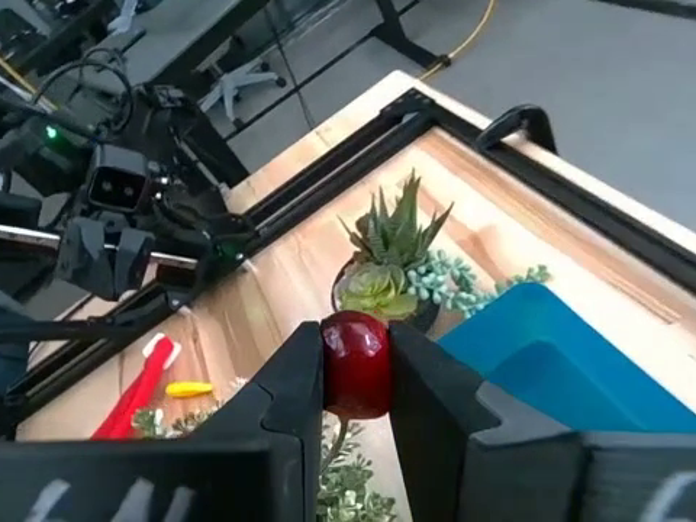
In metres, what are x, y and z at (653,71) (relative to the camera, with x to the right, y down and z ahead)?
(1.059, -0.660, 1.712)

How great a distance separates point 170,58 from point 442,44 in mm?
1849

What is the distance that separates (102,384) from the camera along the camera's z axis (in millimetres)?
603

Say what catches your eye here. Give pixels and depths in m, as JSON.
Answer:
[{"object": "small dark-red round fruit", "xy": [355, 364], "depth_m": 0.094}]

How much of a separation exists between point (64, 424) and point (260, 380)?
0.661m

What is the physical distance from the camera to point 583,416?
349 mm

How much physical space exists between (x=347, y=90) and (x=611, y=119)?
1358 millimetres

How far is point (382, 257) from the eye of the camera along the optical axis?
41.3 centimetres

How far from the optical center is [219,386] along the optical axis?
515 millimetres

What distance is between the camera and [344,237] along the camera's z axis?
57.5 cm

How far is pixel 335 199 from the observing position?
2.060 ft

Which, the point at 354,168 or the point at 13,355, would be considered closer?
the point at 354,168

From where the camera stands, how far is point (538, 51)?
6.795 feet

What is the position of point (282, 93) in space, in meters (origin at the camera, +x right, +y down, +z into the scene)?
(-0.418, -1.050, 2.932)

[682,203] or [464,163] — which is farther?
[682,203]

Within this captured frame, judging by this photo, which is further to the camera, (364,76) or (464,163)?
(364,76)

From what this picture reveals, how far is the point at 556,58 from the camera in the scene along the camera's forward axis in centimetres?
198.4

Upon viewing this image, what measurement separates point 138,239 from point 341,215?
0.285 m
